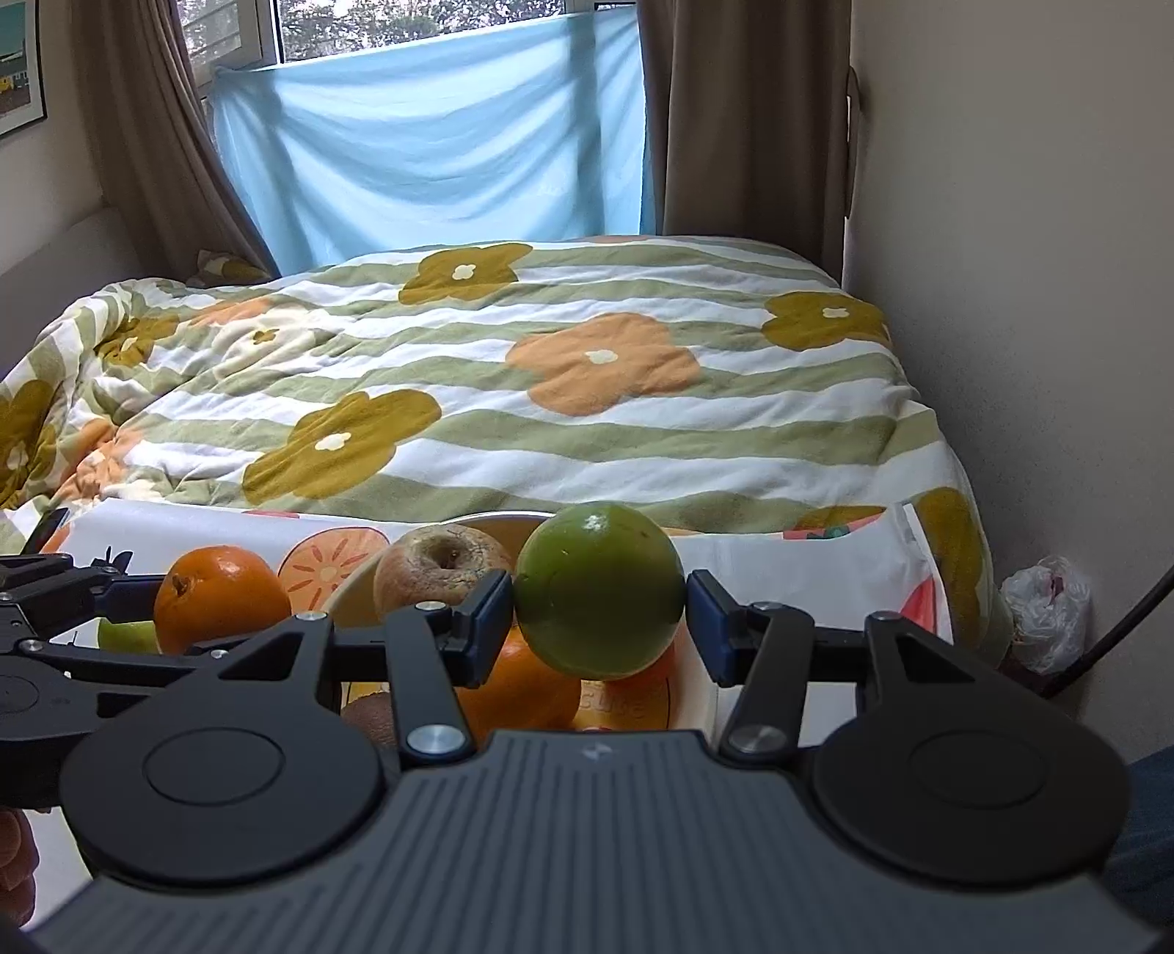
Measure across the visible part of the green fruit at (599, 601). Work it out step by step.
Real span ≈ 4.8 cm
Edges: (591, 502), (607, 681)
Apparent span = sqrt((607 - 591)^2 + (681 - 502)^2) = 180 px
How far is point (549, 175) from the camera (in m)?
1.368
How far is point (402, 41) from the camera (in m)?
1.111
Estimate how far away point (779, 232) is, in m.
1.277
